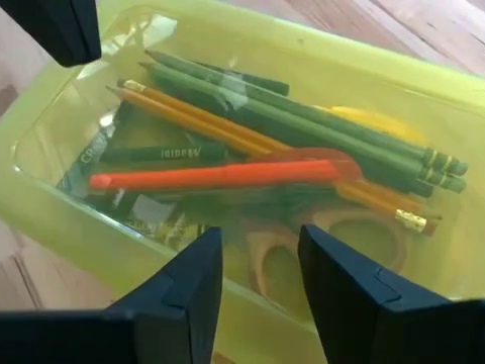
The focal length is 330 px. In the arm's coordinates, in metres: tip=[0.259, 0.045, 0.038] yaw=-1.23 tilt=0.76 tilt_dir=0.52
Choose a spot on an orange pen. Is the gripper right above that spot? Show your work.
Orange pen: pixel (225, 174)
Going straight down, the gripper lands at: (271, 262)
Gap right in the image ≈ -0.022 m
Gap up in the image ≈ 0.045 m
Image right, in the arm's axes = (cos(yaw), sin(yaw)) = (cos(-1.23), sin(-1.23)) = (0.334, -0.942)
Image up, in the arm's axes = (-sin(yaw), cos(yaw)) = (0.942, 0.334)
Move = gap right · image right + gap up · image up = -0.022 · (0.334, -0.942) + 0.045 · (0.942, 0.334) = (0.035, 0.036) m
New position = tip + move = (0.259, 0.045) + (0.035, 0.036) = (0.294, 0.081) m
Distance to move = √(0.035² + 0.036²) = 0.050 m
Lined up (within 0.02 m)? 0.050 ≥ 0.02, so no
